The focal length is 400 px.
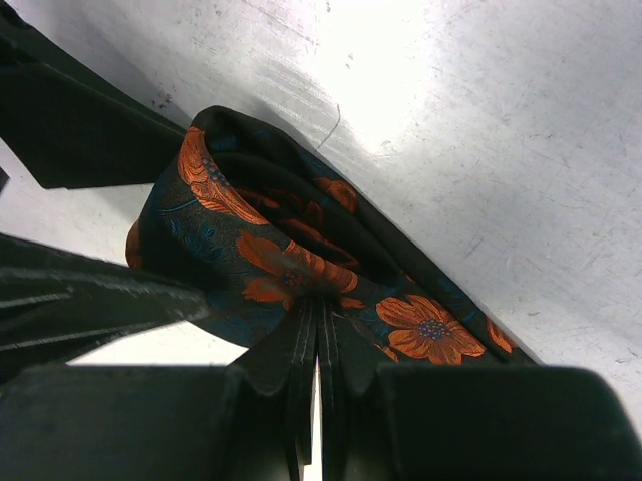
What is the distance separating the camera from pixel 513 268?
0.144 metres

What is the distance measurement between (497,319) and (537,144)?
72 mm

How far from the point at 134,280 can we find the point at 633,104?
0.146 metres

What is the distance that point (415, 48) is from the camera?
12.0 cm

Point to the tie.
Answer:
[281, 251]

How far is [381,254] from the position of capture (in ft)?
0.487

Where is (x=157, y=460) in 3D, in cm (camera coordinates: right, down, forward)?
(-1.1, 1.5, 2.7)

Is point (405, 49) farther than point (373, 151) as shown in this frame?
No

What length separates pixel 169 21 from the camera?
0.468ft

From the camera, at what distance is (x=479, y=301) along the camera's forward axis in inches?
6.16

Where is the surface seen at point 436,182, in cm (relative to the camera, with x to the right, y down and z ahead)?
(4.1, -2.0, 13.9)

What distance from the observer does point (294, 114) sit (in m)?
0.144

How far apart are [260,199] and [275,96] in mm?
38

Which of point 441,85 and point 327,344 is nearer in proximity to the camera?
point 327,344

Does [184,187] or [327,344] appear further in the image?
[184,187]

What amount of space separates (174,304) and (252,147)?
0.063 meters

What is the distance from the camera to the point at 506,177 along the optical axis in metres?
0.130

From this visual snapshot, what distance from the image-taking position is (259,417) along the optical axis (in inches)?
1.68
